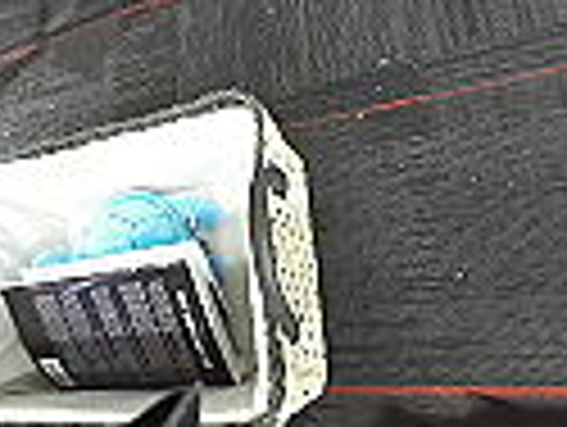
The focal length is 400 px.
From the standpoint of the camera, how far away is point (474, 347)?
41.0cm

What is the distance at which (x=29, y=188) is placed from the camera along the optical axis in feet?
1.591

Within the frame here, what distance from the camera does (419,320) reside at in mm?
432

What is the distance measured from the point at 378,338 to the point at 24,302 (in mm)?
400

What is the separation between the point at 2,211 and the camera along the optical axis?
481 mm

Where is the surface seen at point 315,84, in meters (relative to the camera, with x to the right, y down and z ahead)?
(0.042, -0.175, 0.542)

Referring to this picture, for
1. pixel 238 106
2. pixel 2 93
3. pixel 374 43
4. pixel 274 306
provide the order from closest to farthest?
pixel 274 306 → pixel 238 106 → pixel 374 43 → pixel 2 93

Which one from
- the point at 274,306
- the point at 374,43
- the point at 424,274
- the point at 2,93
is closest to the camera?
the point at 274,306

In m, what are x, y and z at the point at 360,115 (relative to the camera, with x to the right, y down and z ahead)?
(0.097, -0.124, 0.511)

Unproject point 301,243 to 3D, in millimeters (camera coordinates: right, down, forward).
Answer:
(19, 32, 424)

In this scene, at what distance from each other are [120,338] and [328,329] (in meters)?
0.233

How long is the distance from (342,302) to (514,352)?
174 millimetres

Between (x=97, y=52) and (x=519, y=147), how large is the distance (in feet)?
2.211

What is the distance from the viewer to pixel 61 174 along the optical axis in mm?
463

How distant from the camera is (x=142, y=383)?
442 mm

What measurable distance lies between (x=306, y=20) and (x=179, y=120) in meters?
0.299

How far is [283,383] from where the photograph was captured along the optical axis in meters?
0.302

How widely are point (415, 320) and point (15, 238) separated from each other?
1.634ft

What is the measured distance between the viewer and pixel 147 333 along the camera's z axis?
16.20 inches

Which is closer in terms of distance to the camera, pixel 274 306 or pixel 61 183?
pixel 274 306

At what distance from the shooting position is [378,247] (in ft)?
1.522

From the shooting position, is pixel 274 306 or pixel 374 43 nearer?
pixel 274 306

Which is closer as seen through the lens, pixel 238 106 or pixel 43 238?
pixel 238 106
